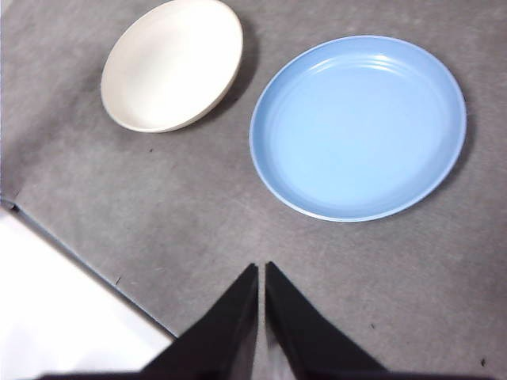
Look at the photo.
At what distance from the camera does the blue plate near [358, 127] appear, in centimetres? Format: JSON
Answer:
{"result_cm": 36.3}
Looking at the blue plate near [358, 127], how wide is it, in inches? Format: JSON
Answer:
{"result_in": 7.9}
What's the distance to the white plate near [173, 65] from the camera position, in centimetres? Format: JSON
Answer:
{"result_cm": 47.2}
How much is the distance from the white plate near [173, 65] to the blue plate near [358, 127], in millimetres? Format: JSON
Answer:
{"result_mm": 261}
